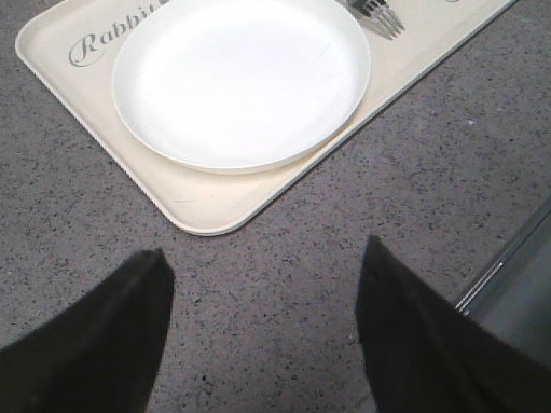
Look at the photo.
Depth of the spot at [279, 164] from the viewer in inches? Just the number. 13.3
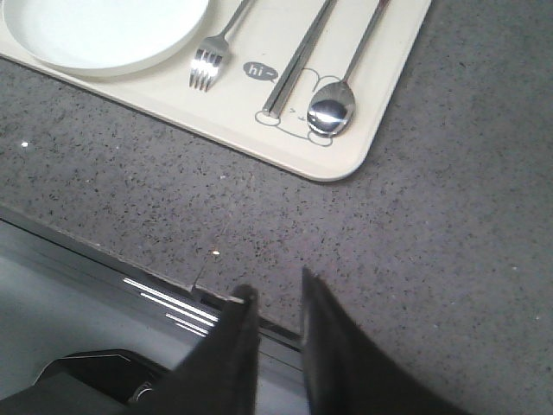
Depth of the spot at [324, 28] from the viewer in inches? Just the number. 15.6
